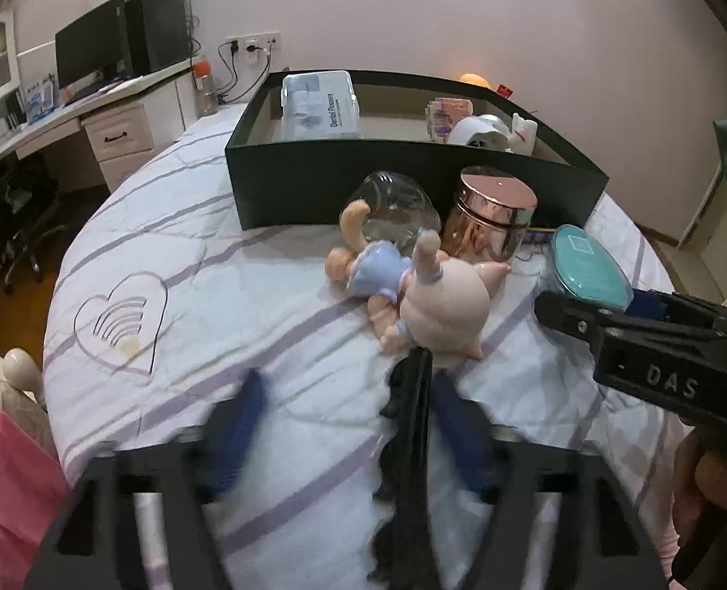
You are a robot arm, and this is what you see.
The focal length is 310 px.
Input: Length of the straight line joining the spot at pixel 364,291 and the spot at pixel 462,439, in centimeters? No need to be exact.
Output: 8
Input: Would you say the spot at pixel 419,287 is behind the spot at pixel 108,237, depth-wise, from the camera's view? (Y/N)
Output: N
Input: What depth does the camera see the spot at pixel 321,478 at, in centimeters? No need to be exact.
Output: 9
